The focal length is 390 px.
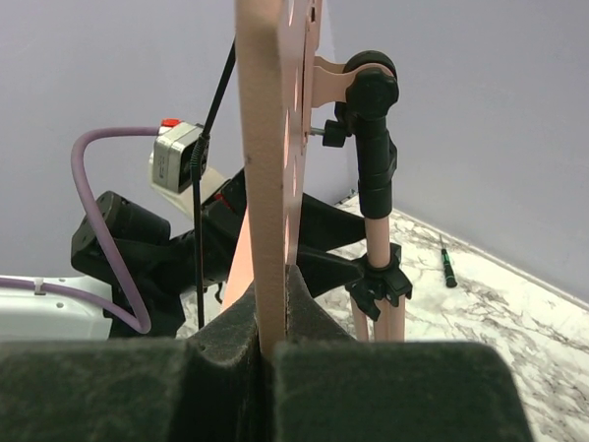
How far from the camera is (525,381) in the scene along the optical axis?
54.4 cm

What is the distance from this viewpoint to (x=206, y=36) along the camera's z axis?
65.0 cm

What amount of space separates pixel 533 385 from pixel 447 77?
0.497 m

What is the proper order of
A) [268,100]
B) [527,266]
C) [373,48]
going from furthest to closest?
[373,48] > [527,266] > [268,100]

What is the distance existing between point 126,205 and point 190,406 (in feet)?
1.010

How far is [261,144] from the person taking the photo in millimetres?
68

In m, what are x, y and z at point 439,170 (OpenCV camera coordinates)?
(0.287, -0.100, 0.761)

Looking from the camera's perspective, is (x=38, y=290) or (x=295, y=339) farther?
(x=38, y=290)

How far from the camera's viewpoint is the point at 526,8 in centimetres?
50.9

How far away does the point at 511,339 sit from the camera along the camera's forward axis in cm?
60.0

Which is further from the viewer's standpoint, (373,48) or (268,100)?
(373,48)

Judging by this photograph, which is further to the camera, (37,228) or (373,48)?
(373,48)

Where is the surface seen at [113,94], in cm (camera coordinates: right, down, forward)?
(-28.2, -19.6, 60.0)

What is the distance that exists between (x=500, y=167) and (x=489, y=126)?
7.4 centimetres

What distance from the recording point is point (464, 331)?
24.62 inches

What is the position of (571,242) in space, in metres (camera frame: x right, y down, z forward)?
(0.445, 0.035, 0.607)

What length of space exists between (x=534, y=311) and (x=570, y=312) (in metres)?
0.054

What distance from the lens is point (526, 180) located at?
622mm

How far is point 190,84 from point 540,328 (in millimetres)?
705

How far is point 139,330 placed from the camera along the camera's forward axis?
34.0 centimetres

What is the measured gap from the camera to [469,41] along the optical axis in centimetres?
59.1

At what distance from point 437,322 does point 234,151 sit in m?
0.491

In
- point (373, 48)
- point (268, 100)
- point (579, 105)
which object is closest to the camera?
point (268, 100)
